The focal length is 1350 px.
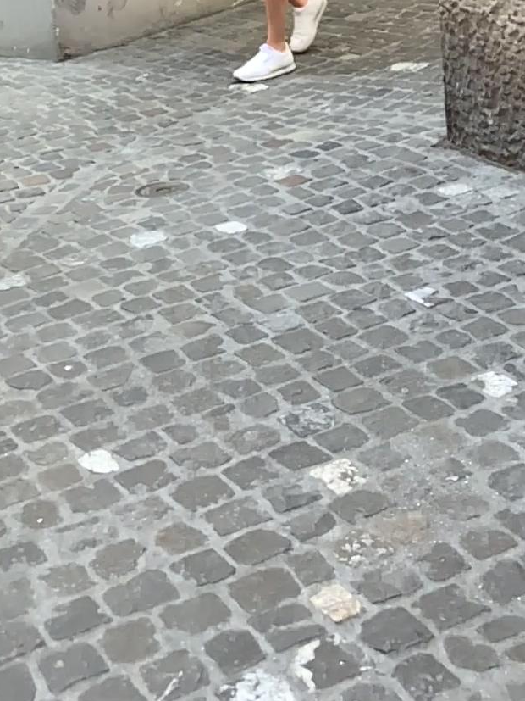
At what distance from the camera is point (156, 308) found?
337cm

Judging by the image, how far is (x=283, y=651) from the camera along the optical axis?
2140mm

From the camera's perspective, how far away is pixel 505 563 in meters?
2.31

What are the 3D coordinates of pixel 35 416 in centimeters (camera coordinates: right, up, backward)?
(-47, -13, -288)

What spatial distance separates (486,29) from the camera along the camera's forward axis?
3.96 m

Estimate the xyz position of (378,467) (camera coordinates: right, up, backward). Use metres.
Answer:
(0.22, -0.22, -2.60)

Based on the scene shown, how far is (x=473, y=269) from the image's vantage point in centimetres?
339

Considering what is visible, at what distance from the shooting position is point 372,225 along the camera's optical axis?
3733mm

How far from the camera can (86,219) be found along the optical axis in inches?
159

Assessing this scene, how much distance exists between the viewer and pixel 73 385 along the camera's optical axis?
119 inches

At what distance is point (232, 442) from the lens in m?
2.73

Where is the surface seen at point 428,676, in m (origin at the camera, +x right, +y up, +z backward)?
(0.25, -0.48, -2.06)
